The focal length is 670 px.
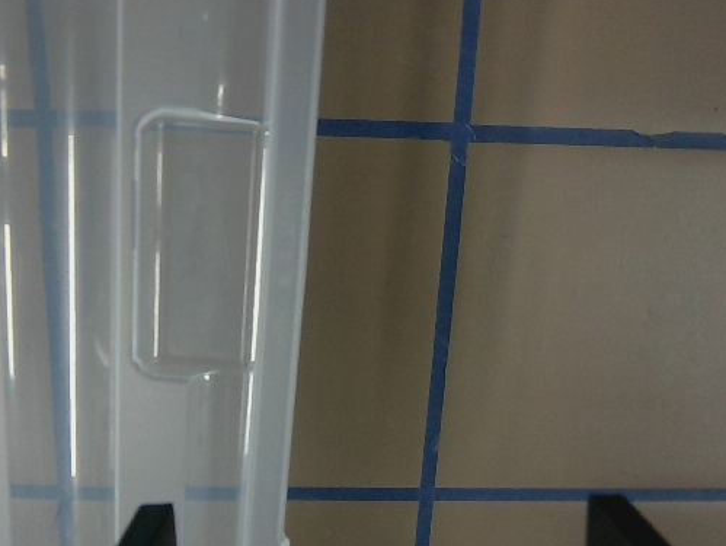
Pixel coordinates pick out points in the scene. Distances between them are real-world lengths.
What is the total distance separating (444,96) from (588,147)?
92 millimetres

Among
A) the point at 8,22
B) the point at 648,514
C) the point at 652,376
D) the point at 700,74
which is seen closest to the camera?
the point at 8,22

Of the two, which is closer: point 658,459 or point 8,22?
point 8,22

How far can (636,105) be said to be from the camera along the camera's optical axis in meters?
0.398

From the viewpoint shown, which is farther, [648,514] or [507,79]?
[648,514]

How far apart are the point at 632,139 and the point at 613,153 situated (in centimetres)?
1.4

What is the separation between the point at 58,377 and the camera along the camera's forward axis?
1.345 ft

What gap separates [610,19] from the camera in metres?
0.384

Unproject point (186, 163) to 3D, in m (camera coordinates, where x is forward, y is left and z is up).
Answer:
(0.383, 0.101, 0.063)

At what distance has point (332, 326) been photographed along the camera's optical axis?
419 mm

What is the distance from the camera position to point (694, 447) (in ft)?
1.524

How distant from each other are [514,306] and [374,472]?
14.3 cm

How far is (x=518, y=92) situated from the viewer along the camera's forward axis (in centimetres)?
39.0

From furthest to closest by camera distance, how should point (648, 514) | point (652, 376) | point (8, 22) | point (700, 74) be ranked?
point (648, 514), point (652, 376), point (700, 74), point (8, 22)

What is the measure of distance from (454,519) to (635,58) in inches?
12.36

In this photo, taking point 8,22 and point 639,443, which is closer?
point 8,22

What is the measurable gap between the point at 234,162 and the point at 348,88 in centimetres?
7.8

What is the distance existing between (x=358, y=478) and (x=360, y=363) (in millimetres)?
82

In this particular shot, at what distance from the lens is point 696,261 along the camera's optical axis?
42.8cm

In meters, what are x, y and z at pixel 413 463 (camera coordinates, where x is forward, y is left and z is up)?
(0.450, -0.034, -0.127)

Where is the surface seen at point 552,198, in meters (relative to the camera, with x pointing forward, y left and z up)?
(0.409, -0.113, 0.045)

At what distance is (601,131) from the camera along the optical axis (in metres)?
0.401

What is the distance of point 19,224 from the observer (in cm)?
38.3
